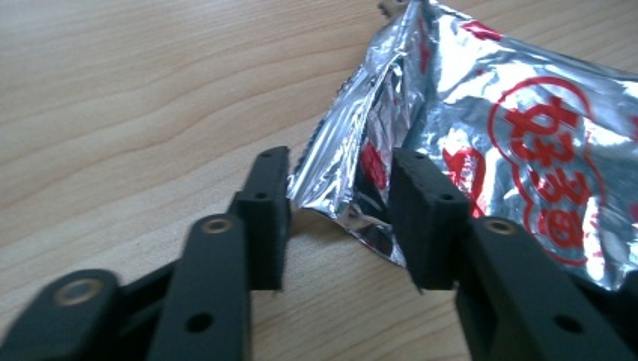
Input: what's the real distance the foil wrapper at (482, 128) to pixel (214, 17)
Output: ~12.4 cm
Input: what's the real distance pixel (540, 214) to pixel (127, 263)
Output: ~13.3 cm
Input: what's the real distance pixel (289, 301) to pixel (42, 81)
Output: ~12.6 cm
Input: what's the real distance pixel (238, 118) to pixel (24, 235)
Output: ~7.8 cm
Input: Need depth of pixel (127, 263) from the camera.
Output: ~10.1 cm
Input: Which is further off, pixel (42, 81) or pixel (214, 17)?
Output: pixel (214, 17)
